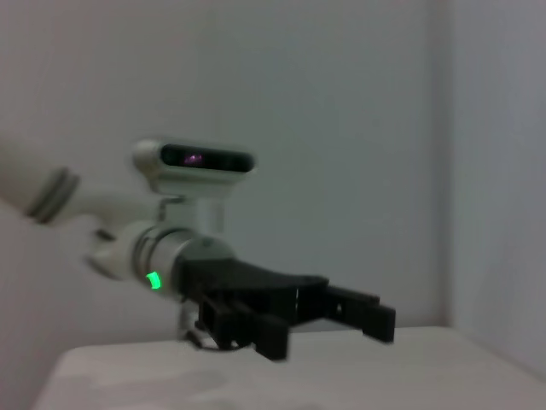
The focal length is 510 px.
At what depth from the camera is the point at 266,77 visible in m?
0.85

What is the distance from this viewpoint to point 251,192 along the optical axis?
860mm

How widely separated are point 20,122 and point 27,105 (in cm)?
2.8

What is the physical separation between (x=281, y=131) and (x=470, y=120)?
0.32 m

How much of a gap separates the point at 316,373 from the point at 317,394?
0.07m

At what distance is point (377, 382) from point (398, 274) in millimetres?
265

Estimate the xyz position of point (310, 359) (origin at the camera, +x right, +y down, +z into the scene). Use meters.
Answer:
(0.047, 0.230, 0.779)

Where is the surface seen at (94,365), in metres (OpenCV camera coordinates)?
(-0.258, 0.222, 0.728)

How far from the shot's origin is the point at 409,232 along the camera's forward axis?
928mm

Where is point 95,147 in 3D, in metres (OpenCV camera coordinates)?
(-0.283, -0.091, 0.803)

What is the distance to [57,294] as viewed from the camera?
821 millimetres

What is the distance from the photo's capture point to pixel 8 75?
766 mm

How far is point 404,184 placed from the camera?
36.05 inches

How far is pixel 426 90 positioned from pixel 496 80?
0.12 meters

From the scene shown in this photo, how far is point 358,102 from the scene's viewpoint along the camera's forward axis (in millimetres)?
881

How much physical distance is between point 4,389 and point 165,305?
270 mm

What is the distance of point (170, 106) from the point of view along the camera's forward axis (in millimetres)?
823

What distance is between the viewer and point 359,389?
0.68 m
